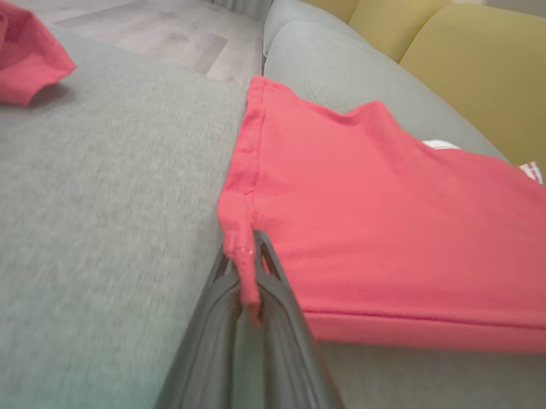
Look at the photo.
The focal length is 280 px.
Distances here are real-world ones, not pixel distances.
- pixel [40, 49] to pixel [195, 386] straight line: 21.4 cm
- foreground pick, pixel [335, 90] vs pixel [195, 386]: pixel [195, 386]
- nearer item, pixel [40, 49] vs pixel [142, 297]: pixel [142, 297]
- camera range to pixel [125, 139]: 15.6 cm
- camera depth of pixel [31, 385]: 6.8 cm
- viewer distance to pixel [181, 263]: 11.3 cm
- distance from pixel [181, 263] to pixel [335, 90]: 53.9 cm
